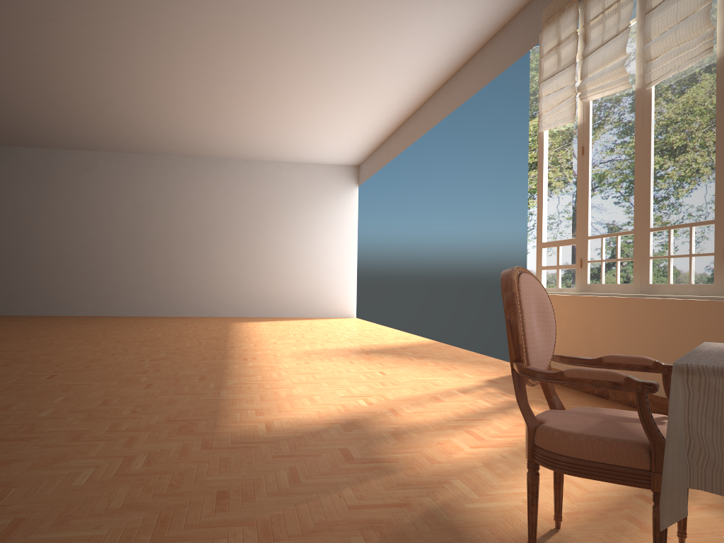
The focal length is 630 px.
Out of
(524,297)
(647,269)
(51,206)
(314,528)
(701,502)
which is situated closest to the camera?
(524,297)

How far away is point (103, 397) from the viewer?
15.1 ft

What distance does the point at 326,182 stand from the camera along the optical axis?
16.3 metres

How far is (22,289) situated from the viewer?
14.9 m

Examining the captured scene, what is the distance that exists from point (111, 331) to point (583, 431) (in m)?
10.1

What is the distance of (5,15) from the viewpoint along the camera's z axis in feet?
24.5

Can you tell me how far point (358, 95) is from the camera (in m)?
10.4

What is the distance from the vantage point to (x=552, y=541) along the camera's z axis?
2.12m

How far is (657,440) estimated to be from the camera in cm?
171

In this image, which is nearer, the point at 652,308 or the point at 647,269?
the point at 652,308

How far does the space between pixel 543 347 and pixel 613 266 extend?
329 cm

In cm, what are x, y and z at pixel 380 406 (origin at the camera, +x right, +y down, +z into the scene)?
(13, 90, 442)

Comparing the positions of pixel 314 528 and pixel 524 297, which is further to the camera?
pixel 314 528

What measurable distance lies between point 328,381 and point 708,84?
12.0 ft

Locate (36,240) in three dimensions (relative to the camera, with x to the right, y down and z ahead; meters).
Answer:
(-7.76, -0.91, 14.94)

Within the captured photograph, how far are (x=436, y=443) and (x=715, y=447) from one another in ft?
6.67

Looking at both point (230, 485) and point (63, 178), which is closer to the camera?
point (230, 485)

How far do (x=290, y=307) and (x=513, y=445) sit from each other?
42.6 feet

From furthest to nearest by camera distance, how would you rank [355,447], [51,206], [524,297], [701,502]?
[51,206] → [355,447] → [701,502] → [524,297]

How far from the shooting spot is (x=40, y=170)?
15.0 metres

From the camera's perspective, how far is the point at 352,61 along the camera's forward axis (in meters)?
8.80

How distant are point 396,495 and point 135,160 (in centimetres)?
1455

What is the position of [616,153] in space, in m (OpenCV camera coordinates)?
(2.06, -1.02, 5.09)
